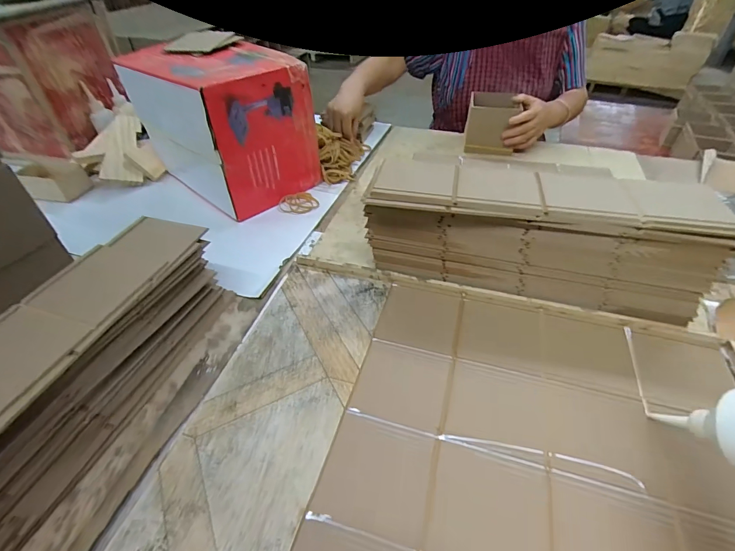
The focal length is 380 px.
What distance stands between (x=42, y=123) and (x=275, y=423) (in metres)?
1.009

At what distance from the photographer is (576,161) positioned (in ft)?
2.891

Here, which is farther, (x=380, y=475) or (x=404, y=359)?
(x=404, y=359)

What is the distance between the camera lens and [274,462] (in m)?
0.399

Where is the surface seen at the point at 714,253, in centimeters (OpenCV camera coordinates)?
(40.5, -2.5, 44.1)

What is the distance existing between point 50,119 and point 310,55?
184.0 cm

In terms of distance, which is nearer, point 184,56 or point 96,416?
point 96,416

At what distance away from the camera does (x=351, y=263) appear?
618 millimetres

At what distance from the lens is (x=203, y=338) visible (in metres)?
0.541

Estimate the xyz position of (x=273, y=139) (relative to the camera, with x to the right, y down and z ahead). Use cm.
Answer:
(-17.6, -25.4, 70.7)

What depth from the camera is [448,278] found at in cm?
58.5

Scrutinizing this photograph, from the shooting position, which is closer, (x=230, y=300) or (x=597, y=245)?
(x=597, y=245)

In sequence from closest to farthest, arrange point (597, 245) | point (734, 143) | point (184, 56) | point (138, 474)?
1. point (138, 474)
2. point (597, 245)
3. point (184, 56)
4. point (734, 143)

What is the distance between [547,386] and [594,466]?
9.6 centimetres

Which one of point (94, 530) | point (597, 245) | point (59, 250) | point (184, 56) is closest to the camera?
point (94, 530)

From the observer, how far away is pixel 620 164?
0.858 m

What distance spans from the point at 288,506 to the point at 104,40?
47.76 inches

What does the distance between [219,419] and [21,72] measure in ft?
3.037

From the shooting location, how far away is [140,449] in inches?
16.60

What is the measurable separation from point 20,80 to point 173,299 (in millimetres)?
767

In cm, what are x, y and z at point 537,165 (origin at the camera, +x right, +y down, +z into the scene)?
(40.1, -25.9, 88.8)

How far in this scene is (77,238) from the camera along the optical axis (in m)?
0.600

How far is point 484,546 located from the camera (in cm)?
33.8
